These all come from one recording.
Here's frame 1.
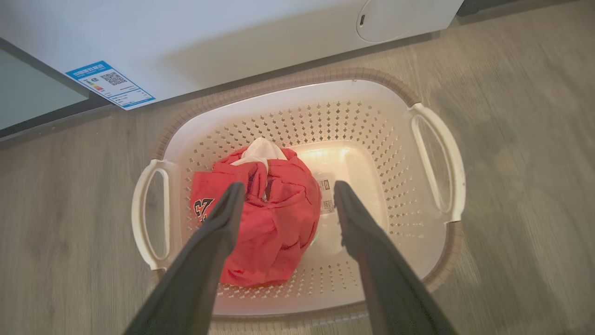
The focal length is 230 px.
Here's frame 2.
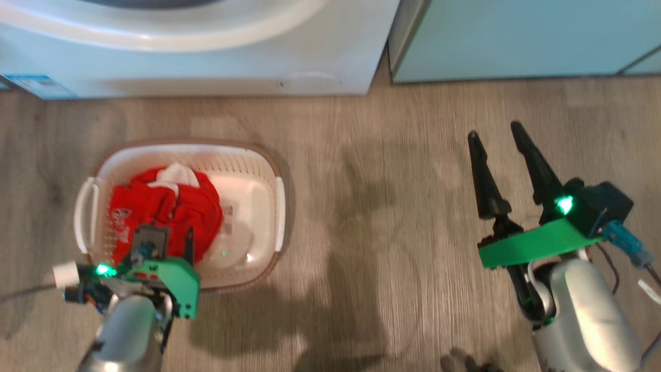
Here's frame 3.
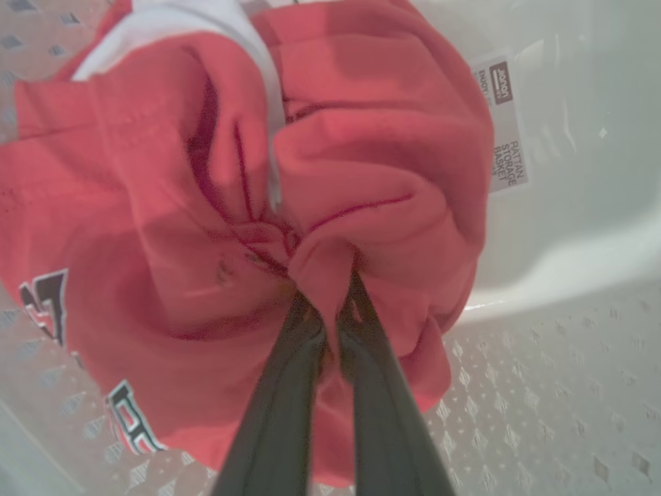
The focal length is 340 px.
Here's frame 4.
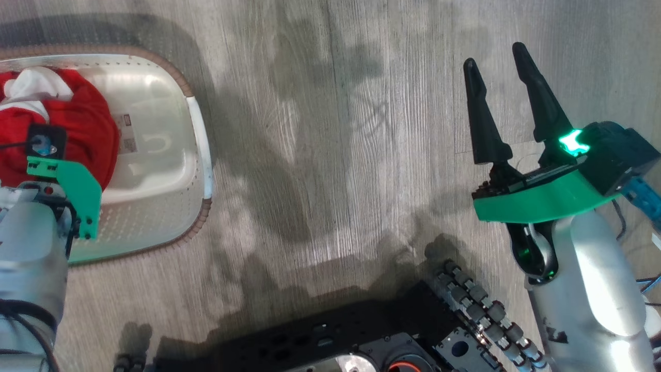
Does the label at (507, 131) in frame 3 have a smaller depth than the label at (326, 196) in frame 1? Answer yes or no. yes
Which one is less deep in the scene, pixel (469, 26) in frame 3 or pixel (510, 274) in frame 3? pixel (469, 26) in frame 3
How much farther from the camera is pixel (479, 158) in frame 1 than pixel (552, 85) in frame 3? 20.2 cm
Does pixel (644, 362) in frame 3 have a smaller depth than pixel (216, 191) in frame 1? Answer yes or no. yes
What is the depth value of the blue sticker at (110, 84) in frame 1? 35.6 cm
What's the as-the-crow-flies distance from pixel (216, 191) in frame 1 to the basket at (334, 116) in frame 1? 17.7 cm
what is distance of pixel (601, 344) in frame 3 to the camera 15.5 cm
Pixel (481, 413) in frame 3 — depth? 15.8 cm
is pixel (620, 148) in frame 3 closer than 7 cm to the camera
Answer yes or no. no
